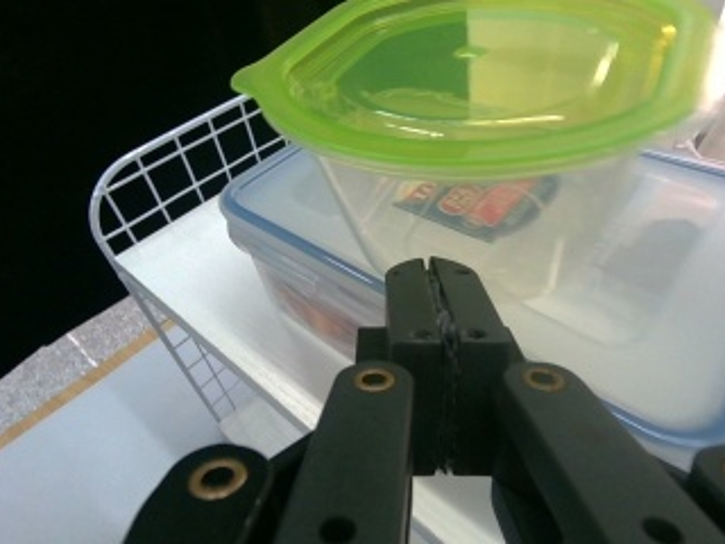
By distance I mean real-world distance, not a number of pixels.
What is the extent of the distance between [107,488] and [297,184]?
0.355 meters

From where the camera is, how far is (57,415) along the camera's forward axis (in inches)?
18.97

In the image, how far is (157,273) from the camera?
0.285 metres

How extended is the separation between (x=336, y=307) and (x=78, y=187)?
1.149 m

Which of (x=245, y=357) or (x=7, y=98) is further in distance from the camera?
(x=7, y=98)

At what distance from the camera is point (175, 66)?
1152mm

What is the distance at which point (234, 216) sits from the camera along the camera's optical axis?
0.197m

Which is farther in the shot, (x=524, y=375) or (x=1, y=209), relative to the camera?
(x=1, y=209)

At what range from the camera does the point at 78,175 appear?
111.7 cm

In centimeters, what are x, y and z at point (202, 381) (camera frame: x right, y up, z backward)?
(-15.2, -10.5, -47.8)

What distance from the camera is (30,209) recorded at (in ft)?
3.550

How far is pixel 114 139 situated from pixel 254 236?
1.108m

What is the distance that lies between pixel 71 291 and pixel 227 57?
689 mm

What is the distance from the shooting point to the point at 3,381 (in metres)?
1.221

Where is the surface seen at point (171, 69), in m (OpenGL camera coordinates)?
(-0.439, 0.467, -1.147)

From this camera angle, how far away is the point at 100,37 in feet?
3.362

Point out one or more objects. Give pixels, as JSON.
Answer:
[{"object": "lime-green lid", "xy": [483, 78]}, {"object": "blue-rimmed lid", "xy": [698, 329]}]
